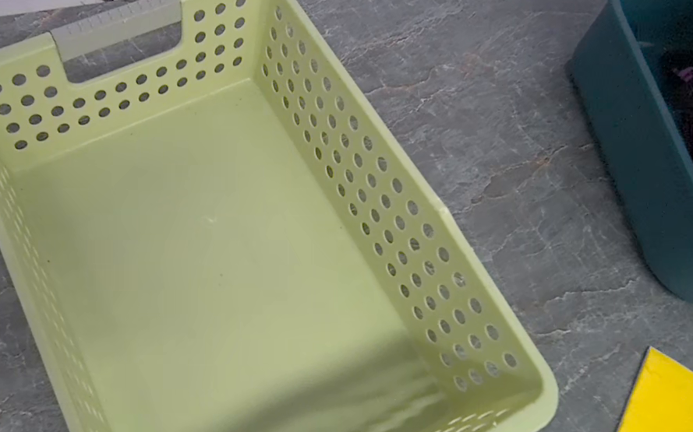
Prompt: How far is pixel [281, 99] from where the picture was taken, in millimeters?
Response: It's about 384 mm away.

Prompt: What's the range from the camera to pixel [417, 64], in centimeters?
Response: Roughly 46.4 cm.

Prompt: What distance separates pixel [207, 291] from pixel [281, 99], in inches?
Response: They're about 5.6 in apart.

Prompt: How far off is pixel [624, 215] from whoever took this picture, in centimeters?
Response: It's about 44.4 cm away.

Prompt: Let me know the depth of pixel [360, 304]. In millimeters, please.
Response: Roughly 349 mm.

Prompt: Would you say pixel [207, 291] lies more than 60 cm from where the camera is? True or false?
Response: false

